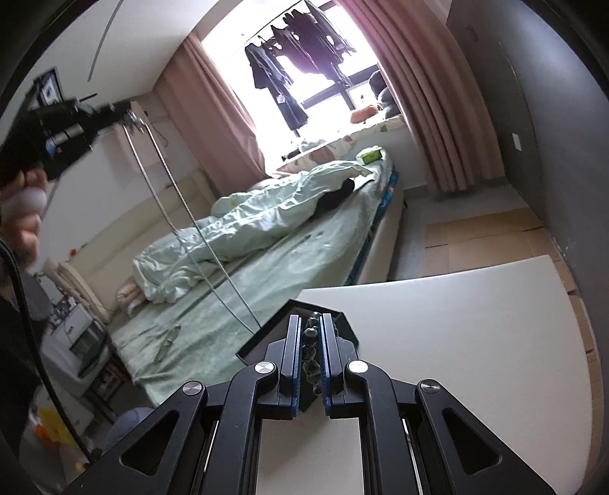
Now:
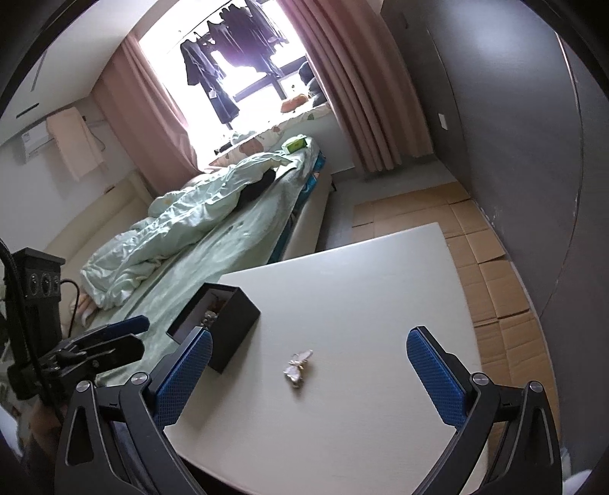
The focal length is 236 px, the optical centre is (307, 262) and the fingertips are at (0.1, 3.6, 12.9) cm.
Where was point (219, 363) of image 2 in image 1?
[305, 398]
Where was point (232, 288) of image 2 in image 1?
[325, 310]
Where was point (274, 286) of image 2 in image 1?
[373, 311]
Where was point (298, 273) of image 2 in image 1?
[398, 299]
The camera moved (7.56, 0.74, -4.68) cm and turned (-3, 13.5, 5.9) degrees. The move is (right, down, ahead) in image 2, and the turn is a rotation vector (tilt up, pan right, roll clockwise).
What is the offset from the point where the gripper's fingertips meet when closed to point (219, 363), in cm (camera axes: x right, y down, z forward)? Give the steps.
In image 1: (305, 398)
Lens distortion: too large to triangulate
Estimated depth ≈ 27.8 cm
Right of the camera ≈ -11.8 cm
Down from the camera ≈ 13.4 cm
From the fingertips = (right, down, depth) − fingertips = (-11.8, 13.4, 27.8) − (0.1, 3.6, 12.9) = (-11.9, 9.8, 14.9) cm
Between the fingers? no
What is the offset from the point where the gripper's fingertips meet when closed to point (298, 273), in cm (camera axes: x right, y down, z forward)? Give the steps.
In image 1: (398, 299)
Lens distortion: too large to triangulate
Estimated depth ≈ 37.3 cm
Right of the camera = (x − centre x) × depth ÷ focal length = (298 − 307) × 37.3 ÷ 236 = -1.4 cm
Down from the camera = (y − centre y) × depth ÷ focal length = (273 − 262) × 37.3 ÷ 236 = 1.7 cm
From the fingertips = (right, down, depth) − fingertips = (-1.4, 1.7, 37.3) − (0.1, 3.6, 12.9) = (-1.5, -1.9, 24.4) cm
Between the fingers? no
